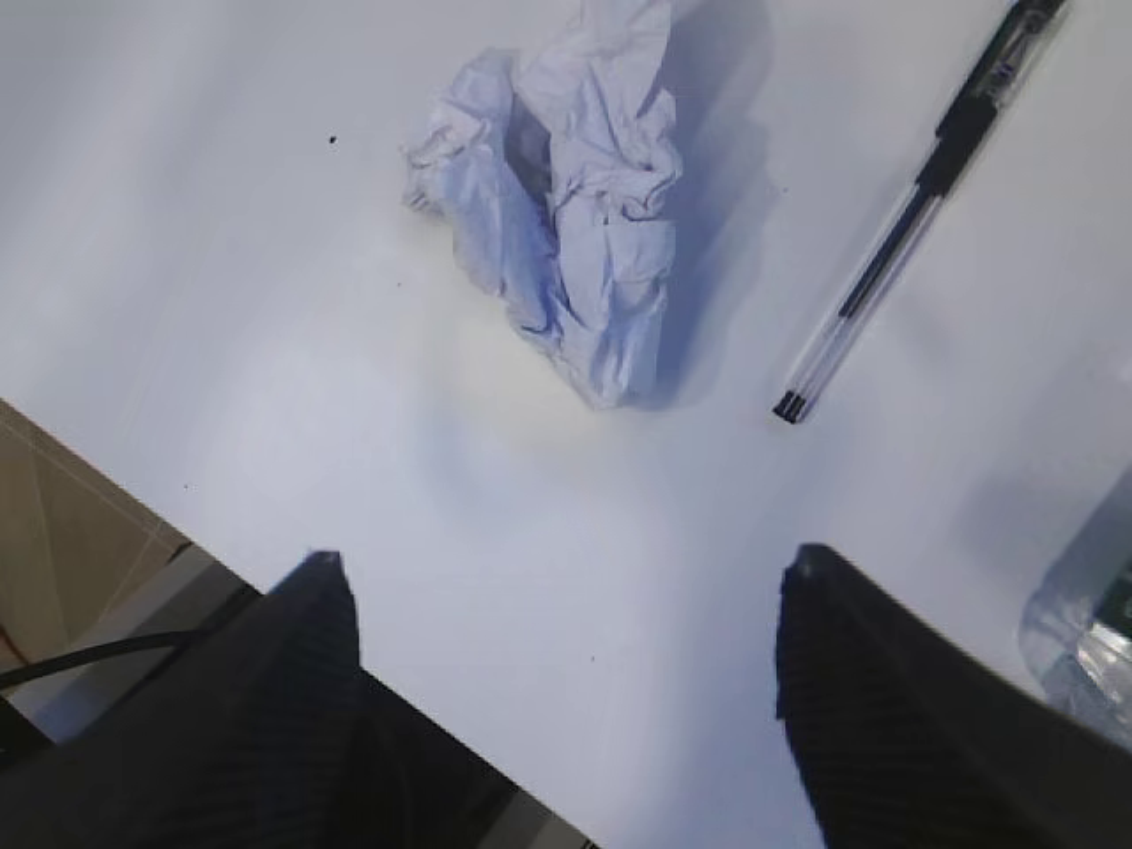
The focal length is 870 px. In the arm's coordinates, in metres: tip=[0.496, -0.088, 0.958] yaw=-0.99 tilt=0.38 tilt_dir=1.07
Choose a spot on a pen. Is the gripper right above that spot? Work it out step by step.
Pen: at (1003, 62)
Going straight down, the gripper lands at: (645, 418)
Gap right in the picture: about 0.107 m
Gap up in the picture: about 0.109 m
Picture right, in the arm's axes = (cos(yaw), sin(yaw)) = (cos(-0.99), sin(-0.99)) = (0.549, -0.836)
Picture up, in the arm's axes = (-sin(yaw), cos(yaw)) = (0.836, 0.549)
Move = gap right * picture right + gap up * picture up = 0.107 * (0.549, -0.836) + 0.109 * (0.836, 0.549) = (0.150, -0.030) m
New position = tip + move = (0.496, -0.088) + (0.150, -0.030) = (0.646, -0.118) m
Length of the move = sqrt(0.150^2 + (-0.030)^2) = 0.153 m
Lined up (within 0.02 m)? 0.153 >= 0.02, so no
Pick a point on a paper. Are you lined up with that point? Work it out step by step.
Paper: at (549, 160)
Going straight down, the gripper lands at: (645, 418)
Gap right in the picture: about -0.031 m
Gap up in the picture: about 0.084 m
Picture right, in the arm's axes = (cos(yaw), sin(yaw)) = (cos(-0.99), sin(-0.99)) = (0.549, -0.836)
Picture up, in the arm's axes = (-sin(yaw), cos(yaw)) = (0.836, 0.549)
Move = gap right * picture right + gap up * picture up = -0.031 * (0.549, -0.836) + 0.084 * (0.836, 0.549) = (0.053, 0.072) m
New position = tip + move = (0.496, -0.088) + (0.053, 0.072) = (0.549, -0.016) m
Length of the move = sqrt(0.053^2 + 0.072^2) = 0.089 m
Lined up (within 0.02 m)? 0.089 >= 0.02, so no
